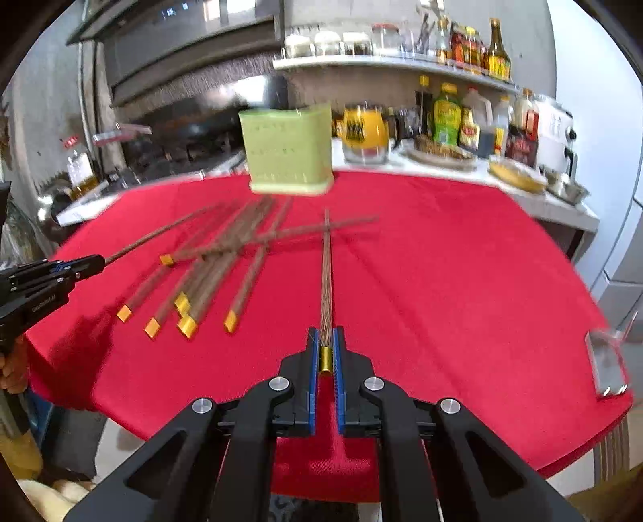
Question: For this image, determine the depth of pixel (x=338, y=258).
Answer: approx. 9.7 in

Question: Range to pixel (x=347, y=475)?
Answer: approx. 4.1 in

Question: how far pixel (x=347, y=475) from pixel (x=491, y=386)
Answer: approx. 4.5 in

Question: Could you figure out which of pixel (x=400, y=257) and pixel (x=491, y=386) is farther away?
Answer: pixel (x=400, y=257)

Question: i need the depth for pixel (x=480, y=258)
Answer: approx. 9.4 in

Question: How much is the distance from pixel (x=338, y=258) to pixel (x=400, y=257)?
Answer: approx. 2.5 in

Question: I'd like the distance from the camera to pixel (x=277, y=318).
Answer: approx. 7.6 in

